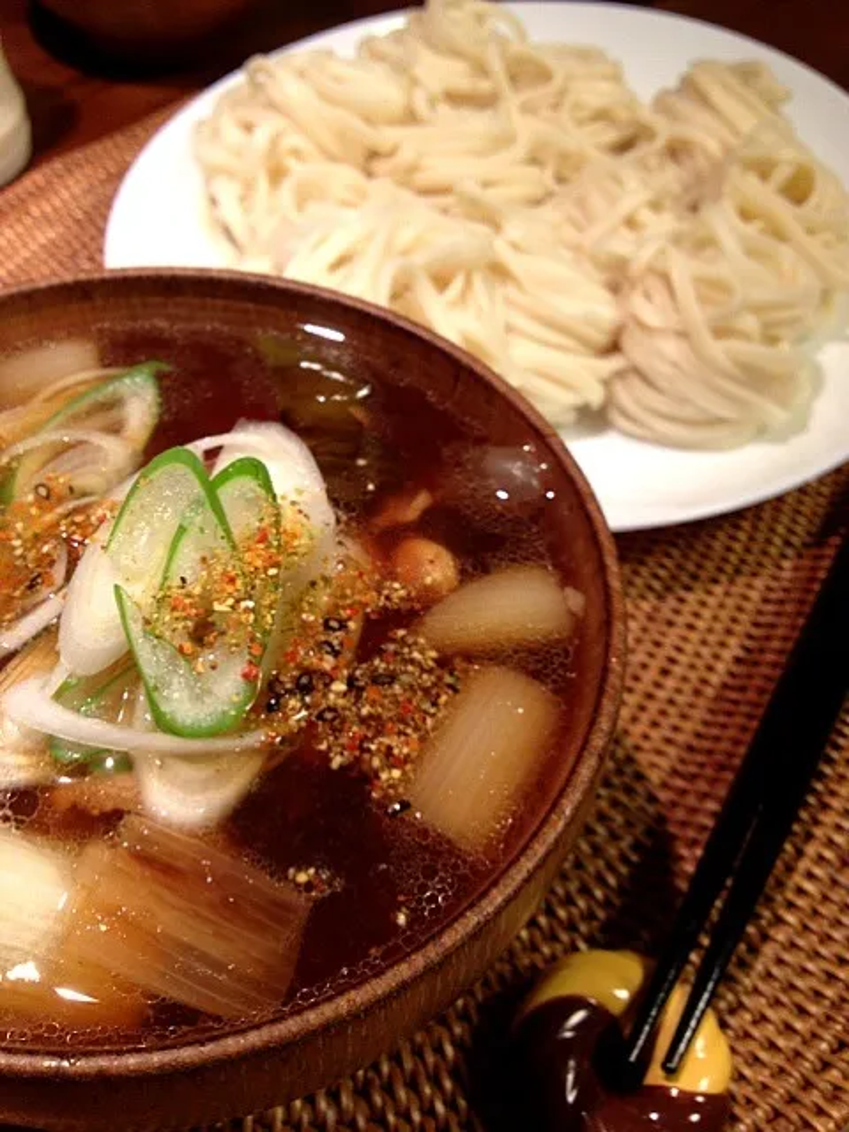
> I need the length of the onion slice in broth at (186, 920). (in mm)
Around 39 millimetres long.
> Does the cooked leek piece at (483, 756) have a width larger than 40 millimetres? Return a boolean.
False
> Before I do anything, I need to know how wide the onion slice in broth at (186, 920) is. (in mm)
27 millimetres or so.
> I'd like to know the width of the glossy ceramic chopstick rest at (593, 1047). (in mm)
Probably around 44 millimetres.
